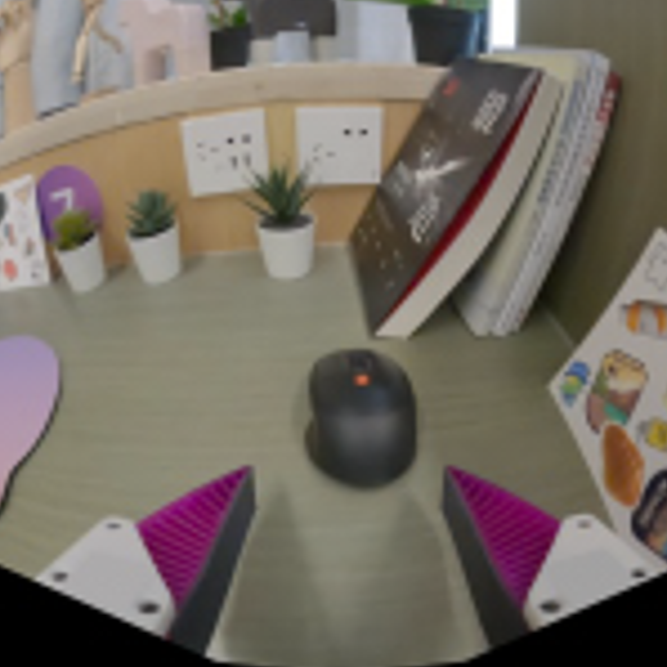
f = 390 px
### Need the farther of the spot at pixel [431, 364] and the spot at pixel [628, 458] from the camera.
spot at pixel [431, 364]

### What's the depth to the spot at pixel [445, 24]? In mm, please. Leave out the unit.
311

### Estimate the camera's range to the spot at pixel [378, 141]. In mm, please. Leave out the unit.
373

